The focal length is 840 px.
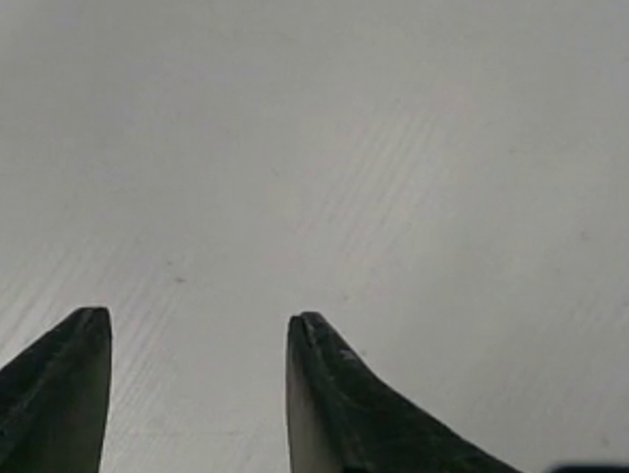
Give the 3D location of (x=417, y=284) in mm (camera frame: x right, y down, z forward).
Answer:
(36, 17, 305)

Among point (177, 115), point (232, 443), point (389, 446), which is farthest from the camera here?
point (177, 115)

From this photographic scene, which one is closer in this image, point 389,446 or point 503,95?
point 389,446

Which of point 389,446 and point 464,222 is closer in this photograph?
point 389,446

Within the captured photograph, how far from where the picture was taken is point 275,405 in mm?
295

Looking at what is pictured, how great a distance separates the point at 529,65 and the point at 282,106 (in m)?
0.094

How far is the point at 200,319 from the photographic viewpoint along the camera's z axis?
301 millimetres

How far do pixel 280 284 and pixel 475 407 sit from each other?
0.080 metres

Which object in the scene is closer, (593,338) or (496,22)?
(593,338)

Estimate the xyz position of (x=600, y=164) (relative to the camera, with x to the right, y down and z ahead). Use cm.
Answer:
(10.3, -2.6, 31.6)

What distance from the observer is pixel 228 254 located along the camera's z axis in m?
0.307

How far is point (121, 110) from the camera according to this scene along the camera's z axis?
319 millimetres

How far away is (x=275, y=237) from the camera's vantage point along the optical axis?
1.013 ft

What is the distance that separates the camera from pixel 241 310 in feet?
0.992

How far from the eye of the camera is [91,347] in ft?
0.417

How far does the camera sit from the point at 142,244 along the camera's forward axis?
1.008 feet

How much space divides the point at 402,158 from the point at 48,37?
14.7 cm

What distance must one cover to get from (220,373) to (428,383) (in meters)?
0.073

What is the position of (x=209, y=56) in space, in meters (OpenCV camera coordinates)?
(-0.041, -0.070, 0.324)

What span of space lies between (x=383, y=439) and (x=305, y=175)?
0.751 ft

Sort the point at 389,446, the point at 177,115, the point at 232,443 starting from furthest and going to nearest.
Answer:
the point at 177,115, the point at 232,443, the point at 389,446

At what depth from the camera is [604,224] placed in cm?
31.1

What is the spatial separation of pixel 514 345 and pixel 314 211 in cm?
8.4
